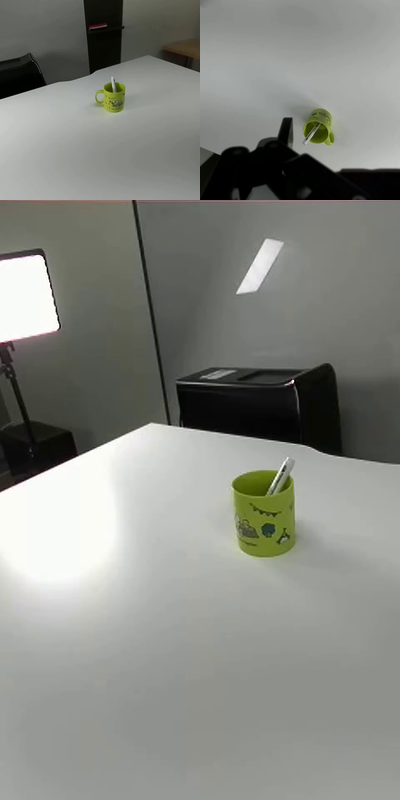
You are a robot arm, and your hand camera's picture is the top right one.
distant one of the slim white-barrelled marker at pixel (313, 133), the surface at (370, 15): slim white-barrelled marker at pixel (313, 133)
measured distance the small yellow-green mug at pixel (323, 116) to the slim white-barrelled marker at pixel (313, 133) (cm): 6
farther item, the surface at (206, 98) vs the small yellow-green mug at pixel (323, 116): surface at (206, 98)
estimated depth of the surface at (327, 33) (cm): 62
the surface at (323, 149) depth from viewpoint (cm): 78
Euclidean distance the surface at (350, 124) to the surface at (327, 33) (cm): 32
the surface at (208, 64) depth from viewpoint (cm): 77
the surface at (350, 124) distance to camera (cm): 71
